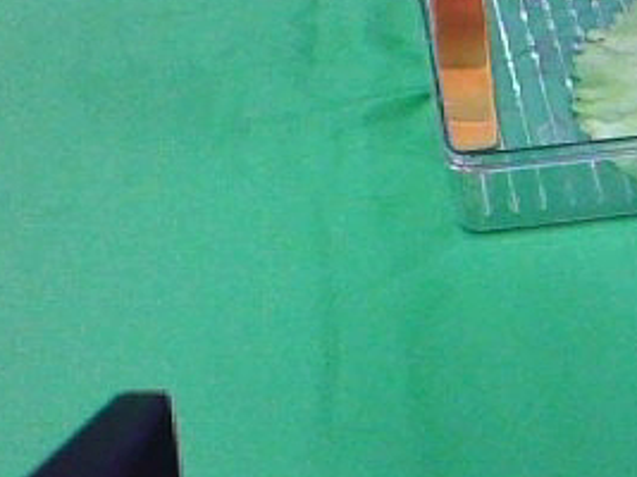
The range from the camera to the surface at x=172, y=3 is five hundred thirty-two millimetres.
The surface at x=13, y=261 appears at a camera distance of four hundred fifty-one millimetres.
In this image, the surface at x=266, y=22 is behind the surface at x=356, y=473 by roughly one hundred thirty-three millimetres.
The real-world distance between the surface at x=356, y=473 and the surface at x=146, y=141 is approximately one hundred seventy millimetres.
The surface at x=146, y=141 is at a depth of four hundred eighty-two millimetres.
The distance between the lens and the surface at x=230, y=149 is four hundred seventy-six millimetres.
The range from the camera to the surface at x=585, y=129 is four hundred fifty-nine millimetres.
